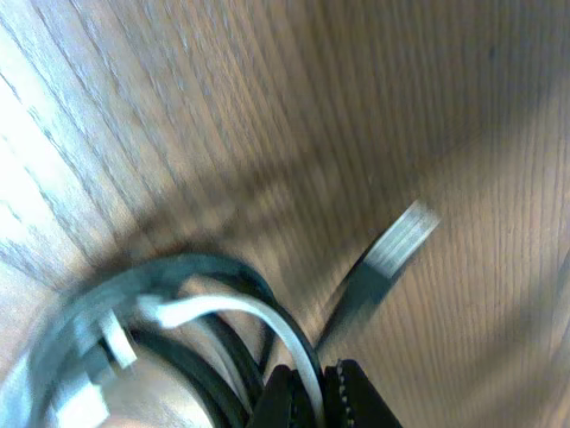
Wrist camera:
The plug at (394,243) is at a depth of 15.5 cm.
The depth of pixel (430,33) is 10.9 cm.
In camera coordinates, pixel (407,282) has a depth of 17.3 cm.
